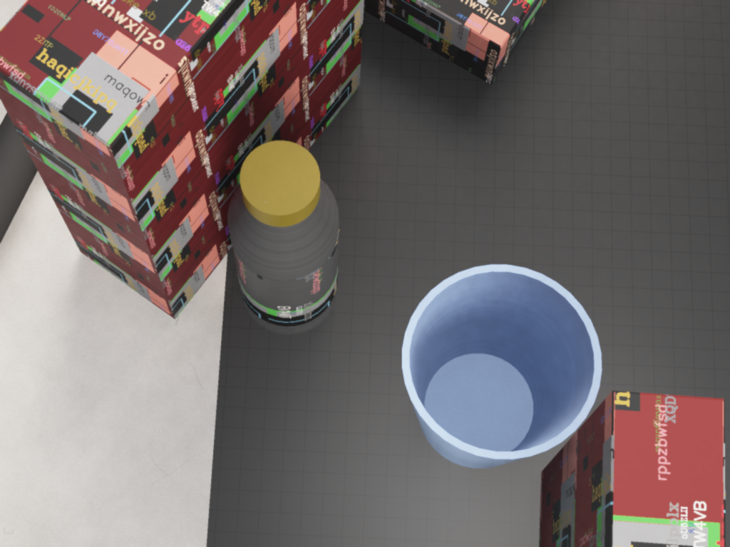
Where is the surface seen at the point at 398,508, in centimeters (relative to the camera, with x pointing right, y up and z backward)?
(1.5, -10.6, -64.3)

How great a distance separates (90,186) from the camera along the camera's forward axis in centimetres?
53.6

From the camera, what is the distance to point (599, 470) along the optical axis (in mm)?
501

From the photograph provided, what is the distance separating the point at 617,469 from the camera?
479mm

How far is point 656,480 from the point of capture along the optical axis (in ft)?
1.57

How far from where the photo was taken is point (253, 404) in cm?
65.5

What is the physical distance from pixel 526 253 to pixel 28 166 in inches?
9.34

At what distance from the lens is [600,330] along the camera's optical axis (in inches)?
26.39

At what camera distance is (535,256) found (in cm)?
68.0

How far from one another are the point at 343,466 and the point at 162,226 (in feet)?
0.50

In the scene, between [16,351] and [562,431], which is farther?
[16,351]

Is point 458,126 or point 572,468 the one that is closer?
point 572,468

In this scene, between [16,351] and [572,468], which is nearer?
[572,468]

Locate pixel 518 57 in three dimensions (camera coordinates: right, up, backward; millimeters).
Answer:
(76, 108, -711)

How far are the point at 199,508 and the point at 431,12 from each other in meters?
0.25

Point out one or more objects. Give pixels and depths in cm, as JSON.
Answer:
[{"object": "bottle", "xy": [284, 238], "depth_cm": 55.3}]

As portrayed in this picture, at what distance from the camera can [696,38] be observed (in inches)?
28.22
